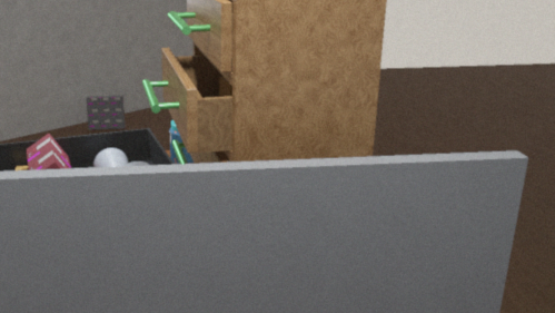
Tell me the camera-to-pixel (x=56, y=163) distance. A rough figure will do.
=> ~119 centimeters.
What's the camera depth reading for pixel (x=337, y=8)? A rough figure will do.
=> ~67 centimeters.
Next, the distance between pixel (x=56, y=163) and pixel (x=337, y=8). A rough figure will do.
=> ~75 centimeters.
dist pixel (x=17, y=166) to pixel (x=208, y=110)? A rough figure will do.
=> ~86 centimeters.
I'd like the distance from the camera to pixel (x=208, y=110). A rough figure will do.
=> ~70 centimeters.
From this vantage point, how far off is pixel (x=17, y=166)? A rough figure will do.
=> ~136 centimeters.
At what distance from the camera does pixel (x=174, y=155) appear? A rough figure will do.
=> ~139 centimeters.
